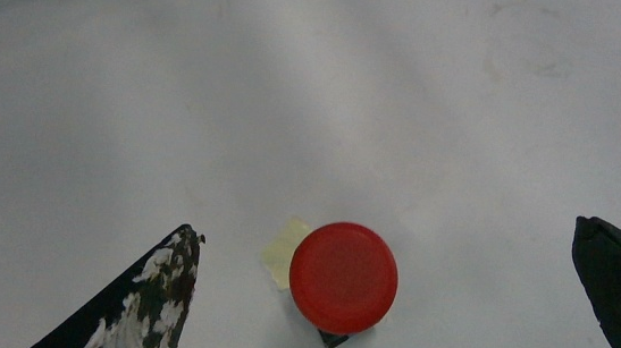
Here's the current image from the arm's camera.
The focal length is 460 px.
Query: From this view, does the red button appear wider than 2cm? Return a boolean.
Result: True
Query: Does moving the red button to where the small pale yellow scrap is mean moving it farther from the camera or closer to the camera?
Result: Farther
